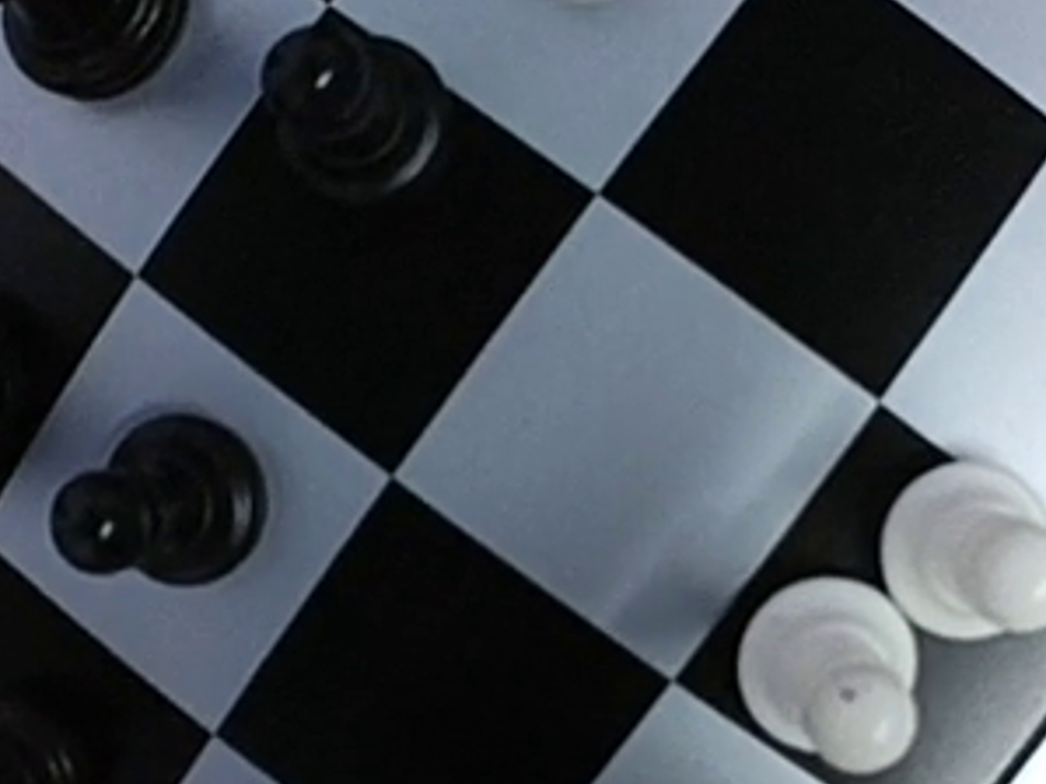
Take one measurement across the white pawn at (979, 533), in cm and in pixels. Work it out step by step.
Actual size ≈ 1.5 cm
Endpoints: (979, 467), (979, 638)
Size in pixels = 638 - 467 = 171 px
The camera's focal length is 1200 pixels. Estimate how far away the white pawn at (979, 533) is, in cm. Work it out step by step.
Distance from the camera = focal length * actual size / size in pixels = 1200 * 1.5 / 171 = 10.5 cm
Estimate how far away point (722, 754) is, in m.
0.108
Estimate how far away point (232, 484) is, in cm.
10.4
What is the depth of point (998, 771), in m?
0.108
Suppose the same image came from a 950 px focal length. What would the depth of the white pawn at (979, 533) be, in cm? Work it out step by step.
Distance from the camera = focal length * actual size / size in pixels = 950 * 1.5 / 171 = 8.3 cm
